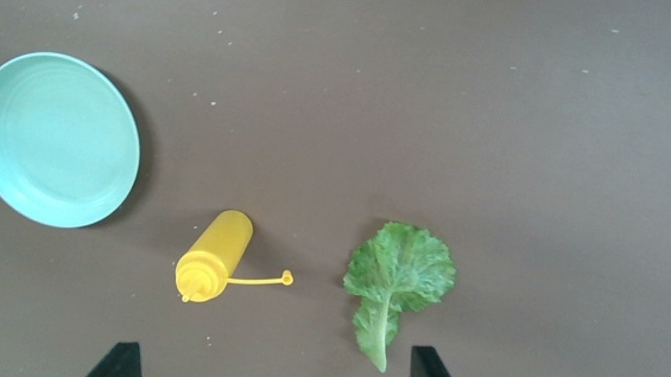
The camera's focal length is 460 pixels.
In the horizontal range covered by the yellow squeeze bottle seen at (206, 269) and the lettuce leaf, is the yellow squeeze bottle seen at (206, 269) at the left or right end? Left.
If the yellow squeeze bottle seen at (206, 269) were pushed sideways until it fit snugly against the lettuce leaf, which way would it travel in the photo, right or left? Right.
